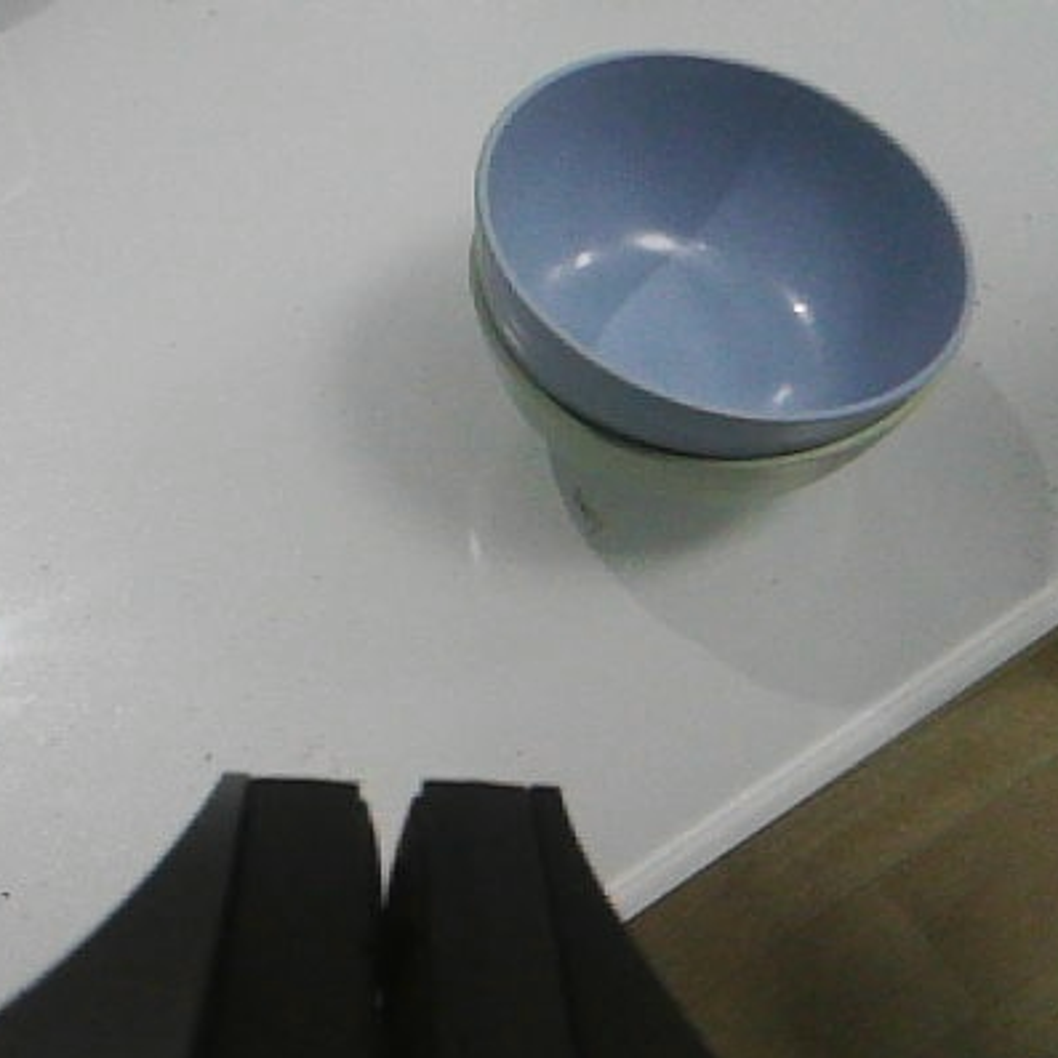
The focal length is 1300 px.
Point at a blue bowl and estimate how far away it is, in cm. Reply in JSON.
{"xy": [723, 267], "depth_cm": 40.4}
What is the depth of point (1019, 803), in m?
1.10
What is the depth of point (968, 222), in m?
0.43
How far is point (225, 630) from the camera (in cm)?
37.3
